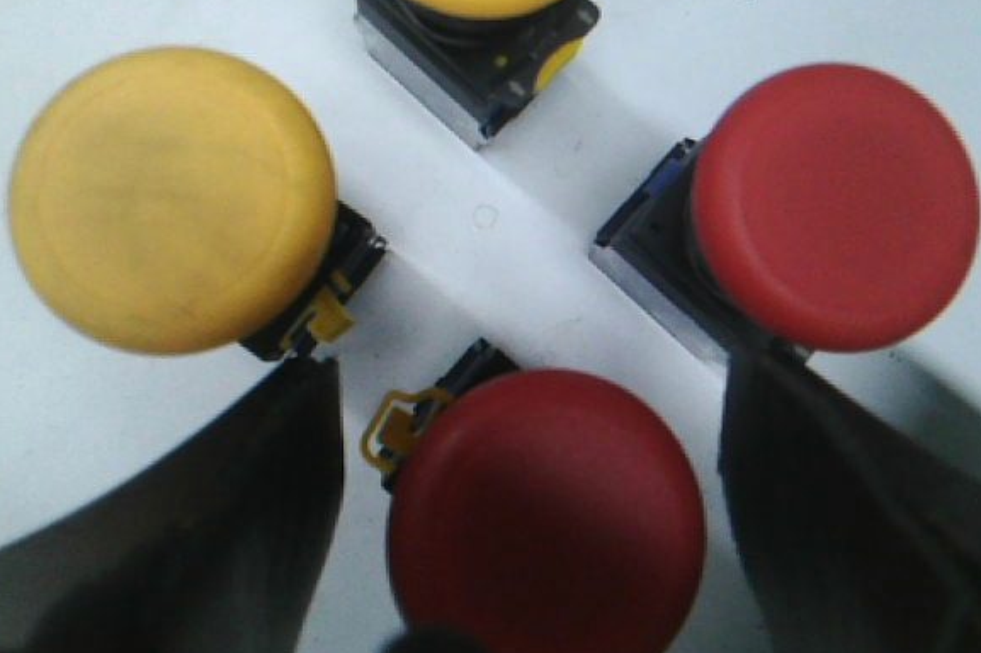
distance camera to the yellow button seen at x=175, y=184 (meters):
0.10
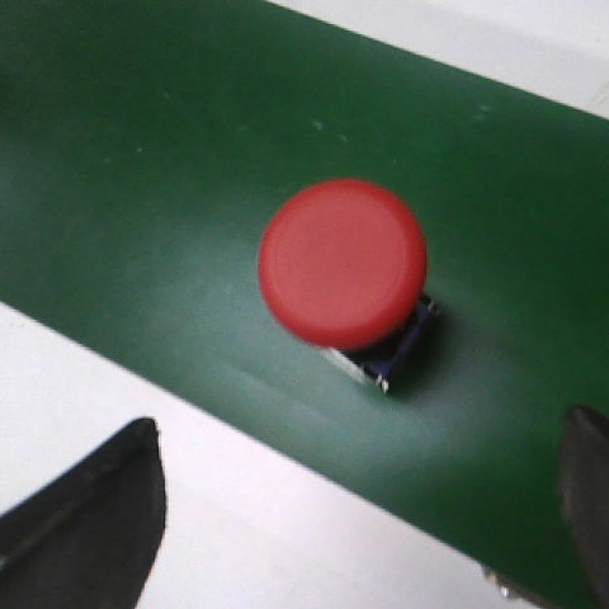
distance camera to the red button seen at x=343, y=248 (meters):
0.12
